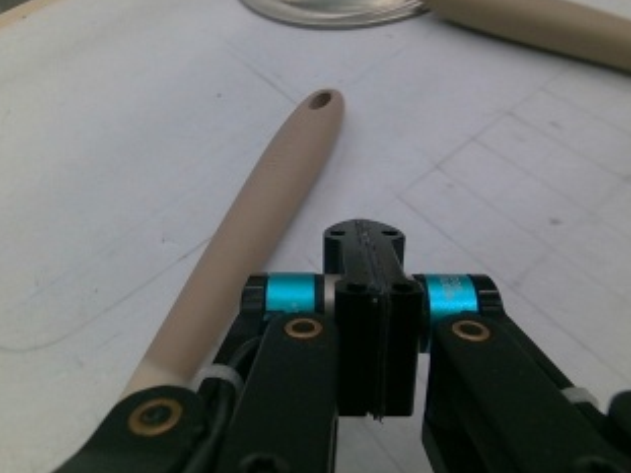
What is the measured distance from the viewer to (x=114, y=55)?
0.765 feet

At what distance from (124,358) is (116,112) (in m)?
0.122

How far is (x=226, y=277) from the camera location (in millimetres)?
132

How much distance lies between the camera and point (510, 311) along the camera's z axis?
127 mm

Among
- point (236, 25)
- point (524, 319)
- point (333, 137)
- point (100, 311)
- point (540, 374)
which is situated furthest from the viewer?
point (236, 25)

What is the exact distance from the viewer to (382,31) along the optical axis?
0.690ft

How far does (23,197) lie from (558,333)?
20.4 cm

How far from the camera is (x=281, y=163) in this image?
0.509 feet

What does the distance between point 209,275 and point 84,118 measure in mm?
126

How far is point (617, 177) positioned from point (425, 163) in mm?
64

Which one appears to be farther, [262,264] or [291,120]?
[291,120]

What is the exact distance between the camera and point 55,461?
12.2cm

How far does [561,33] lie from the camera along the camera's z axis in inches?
6.88

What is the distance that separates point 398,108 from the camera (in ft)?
0.590

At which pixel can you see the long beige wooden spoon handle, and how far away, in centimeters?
[266, 201], 14.8 centimeters

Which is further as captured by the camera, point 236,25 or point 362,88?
point 236,25

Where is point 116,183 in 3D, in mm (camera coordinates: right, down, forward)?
(-81, -21, 179)

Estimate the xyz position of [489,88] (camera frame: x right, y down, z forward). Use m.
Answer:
(0.071, -0.060, 0.179)
